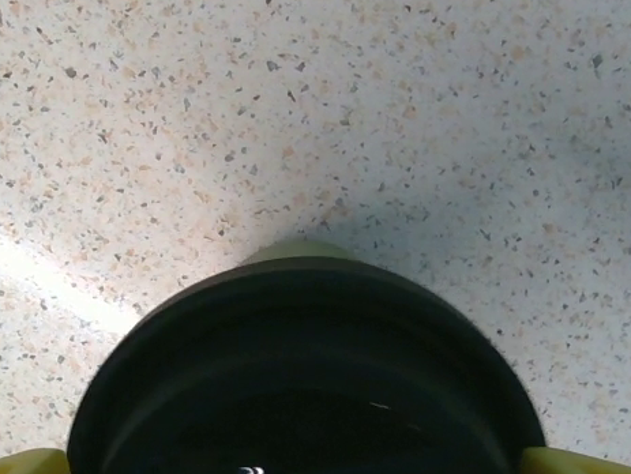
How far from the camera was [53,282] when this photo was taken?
0.646 feet

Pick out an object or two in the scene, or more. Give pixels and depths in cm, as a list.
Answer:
- black lid (303, 448): 7.9 cm

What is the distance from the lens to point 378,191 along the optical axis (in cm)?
19.5

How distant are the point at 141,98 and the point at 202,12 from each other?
0.036 metres

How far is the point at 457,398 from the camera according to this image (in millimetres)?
82

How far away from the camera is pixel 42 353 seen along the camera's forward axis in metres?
0.201

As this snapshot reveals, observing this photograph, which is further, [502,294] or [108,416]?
[502,294]

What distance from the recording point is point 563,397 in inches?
8.22

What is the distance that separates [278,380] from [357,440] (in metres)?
0.015

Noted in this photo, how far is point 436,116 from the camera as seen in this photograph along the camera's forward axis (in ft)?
0.630

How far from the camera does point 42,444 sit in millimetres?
207

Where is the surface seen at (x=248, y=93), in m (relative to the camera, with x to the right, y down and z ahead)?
(-0.023, -0.050, 0.189)

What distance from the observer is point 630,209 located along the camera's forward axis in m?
0.199

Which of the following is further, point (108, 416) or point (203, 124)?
point (203, 124)

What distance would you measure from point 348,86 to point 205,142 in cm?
5.4

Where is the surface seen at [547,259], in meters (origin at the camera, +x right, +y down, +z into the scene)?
(0.085, 0.009, 0.201)

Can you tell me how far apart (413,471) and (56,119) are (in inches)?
6.76
